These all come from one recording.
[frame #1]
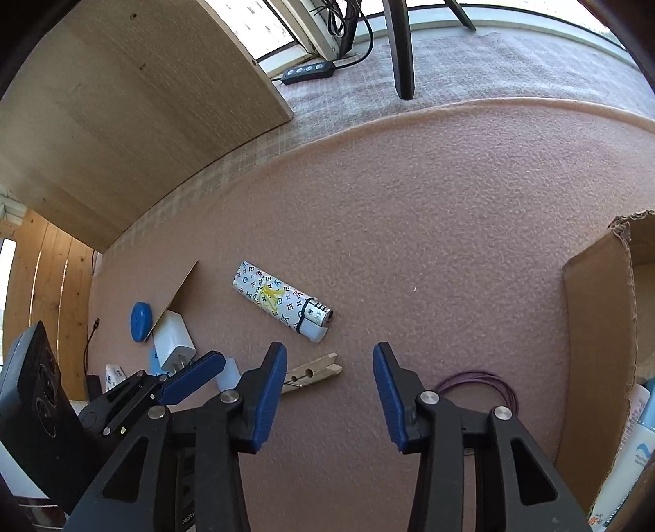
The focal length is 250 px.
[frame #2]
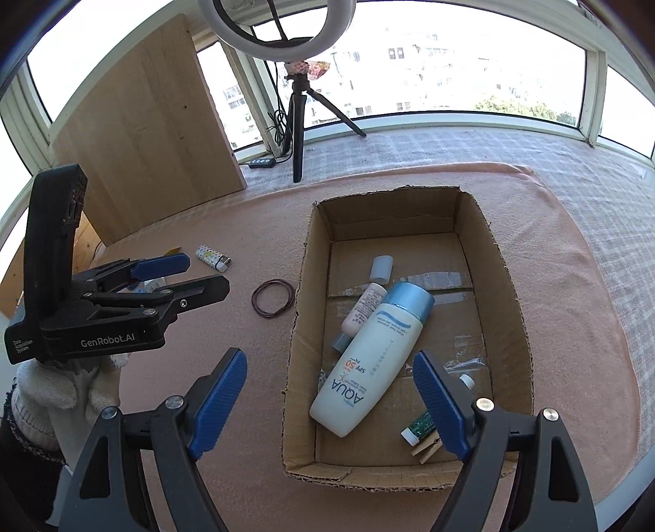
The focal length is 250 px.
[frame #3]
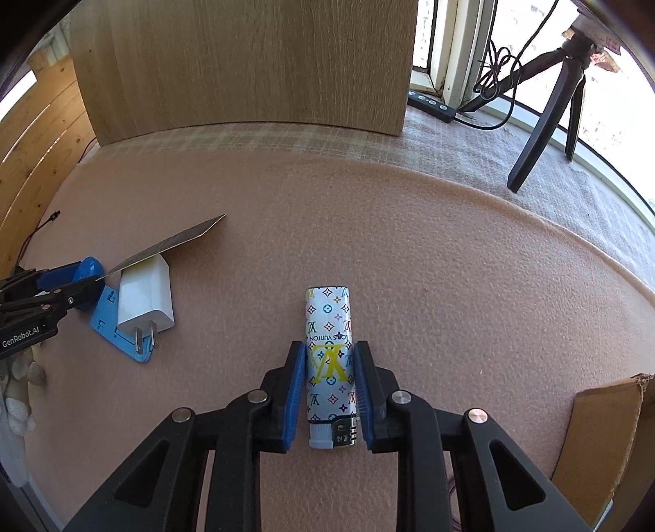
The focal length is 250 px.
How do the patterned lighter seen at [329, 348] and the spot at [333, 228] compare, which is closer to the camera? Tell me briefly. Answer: The nearer one is the patterned lighter seen at [329, 348].
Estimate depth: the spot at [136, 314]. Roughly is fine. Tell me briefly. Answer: 11 cm, roughly.
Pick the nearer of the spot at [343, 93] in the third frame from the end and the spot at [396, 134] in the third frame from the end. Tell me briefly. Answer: The spot at [396, 134] in the third frame from the end, I think.
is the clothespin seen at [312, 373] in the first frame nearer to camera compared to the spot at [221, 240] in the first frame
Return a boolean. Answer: true
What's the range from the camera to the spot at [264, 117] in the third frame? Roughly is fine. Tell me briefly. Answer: That's 21 cm.
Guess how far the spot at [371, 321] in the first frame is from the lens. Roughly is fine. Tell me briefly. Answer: The depth is 14 cm.
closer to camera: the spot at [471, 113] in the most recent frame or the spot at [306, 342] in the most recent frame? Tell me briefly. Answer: the spot at [306, 342] in the most recent frame
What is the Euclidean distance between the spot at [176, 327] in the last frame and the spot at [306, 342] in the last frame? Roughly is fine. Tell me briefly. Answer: Estimated: 9 cm.
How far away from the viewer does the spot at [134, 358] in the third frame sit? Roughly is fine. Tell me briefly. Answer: It's roughly 12 cm from the lens.
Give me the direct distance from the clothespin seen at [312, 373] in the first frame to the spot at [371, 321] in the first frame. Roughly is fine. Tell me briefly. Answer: I get 4 cm.
